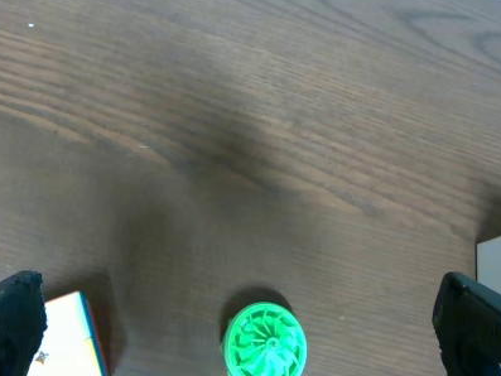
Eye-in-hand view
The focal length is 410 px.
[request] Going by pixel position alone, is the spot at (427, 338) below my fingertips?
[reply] yes
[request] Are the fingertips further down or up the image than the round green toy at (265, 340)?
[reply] up
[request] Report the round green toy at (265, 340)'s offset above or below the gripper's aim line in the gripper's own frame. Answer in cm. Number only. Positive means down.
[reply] 14.3
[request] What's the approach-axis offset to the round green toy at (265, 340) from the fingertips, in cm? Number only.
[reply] 10.3
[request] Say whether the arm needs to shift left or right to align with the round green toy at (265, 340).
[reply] right
